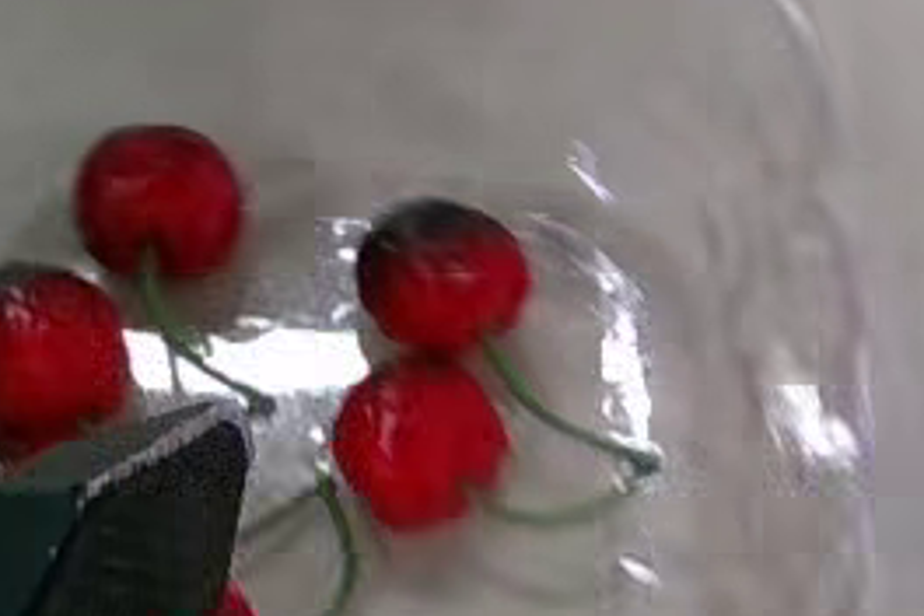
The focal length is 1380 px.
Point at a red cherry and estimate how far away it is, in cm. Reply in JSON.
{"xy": [421, 442], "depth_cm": 23.7}
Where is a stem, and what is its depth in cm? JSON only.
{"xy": [631, 453], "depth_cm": 26.0}
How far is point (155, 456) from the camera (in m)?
0.08
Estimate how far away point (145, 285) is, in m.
0.25
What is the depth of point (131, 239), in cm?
24.7
